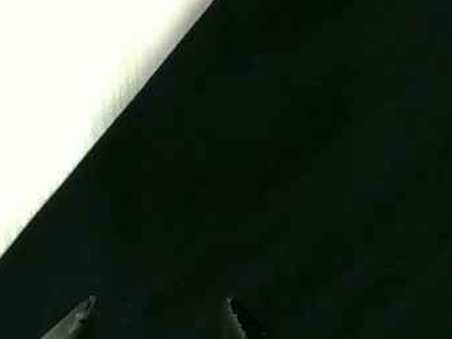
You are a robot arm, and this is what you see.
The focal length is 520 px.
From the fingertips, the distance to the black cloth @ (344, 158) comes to 10.1 centimetres.
